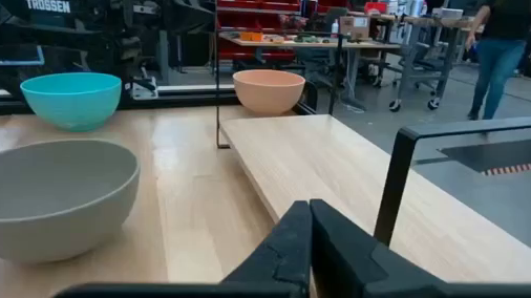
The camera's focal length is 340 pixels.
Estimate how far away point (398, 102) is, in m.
3.730
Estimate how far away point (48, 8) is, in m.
0.618
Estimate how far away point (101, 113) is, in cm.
56.3
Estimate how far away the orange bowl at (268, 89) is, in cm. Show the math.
True size ≈ 12.8 cm
Edges: (236, 92), (301, 92)
Apparent size = 301 - 236 = 65 px
Distance = focal length · true size / apparent size = 340 · 12.8 / 65 = 67.0 cm
